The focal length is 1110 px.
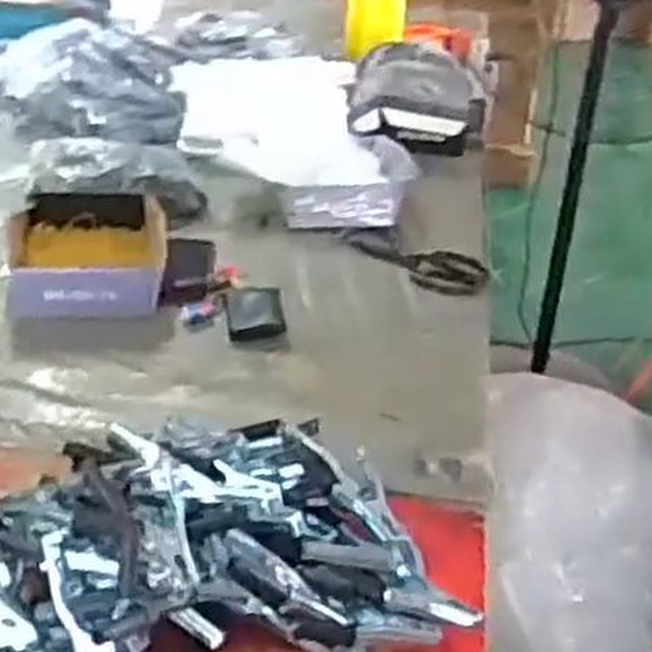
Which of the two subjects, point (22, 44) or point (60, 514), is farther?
point (22, 44)

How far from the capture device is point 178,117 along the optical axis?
82.01 inches

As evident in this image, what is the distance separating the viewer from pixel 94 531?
3.107ft

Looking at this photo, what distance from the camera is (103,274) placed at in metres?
1.536

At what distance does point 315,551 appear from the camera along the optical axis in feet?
3.501

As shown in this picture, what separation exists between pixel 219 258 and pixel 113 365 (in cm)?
33.2

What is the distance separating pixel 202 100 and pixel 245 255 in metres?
0.526

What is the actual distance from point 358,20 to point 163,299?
3.893 ft

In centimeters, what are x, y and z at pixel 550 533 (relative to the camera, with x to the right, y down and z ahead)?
(40.2, 37.2, 198.4)

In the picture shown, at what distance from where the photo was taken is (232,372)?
4.710 feet

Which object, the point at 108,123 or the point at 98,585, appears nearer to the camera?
the point at 98,585

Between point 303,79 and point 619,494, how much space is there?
102.6cm

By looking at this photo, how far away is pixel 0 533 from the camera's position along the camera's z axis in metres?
0.968

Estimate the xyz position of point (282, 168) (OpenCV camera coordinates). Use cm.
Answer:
(-7.4, -26.4, 190.2)

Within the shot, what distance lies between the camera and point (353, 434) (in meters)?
1.378

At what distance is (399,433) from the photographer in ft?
4.462

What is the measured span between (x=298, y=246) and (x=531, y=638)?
0.835 meters

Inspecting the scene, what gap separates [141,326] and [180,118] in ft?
2.237

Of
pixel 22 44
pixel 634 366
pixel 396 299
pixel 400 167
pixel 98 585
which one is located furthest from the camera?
pixel 634 366

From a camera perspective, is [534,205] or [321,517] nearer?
[321,517]

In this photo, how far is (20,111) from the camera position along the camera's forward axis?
6.974 feet

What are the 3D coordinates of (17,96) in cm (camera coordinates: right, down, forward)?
(-59.8, -44.4, 218.6)

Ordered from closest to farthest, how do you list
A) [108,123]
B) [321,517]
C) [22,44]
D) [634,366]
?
[321,517], [108,123], [22,44], [634,366]
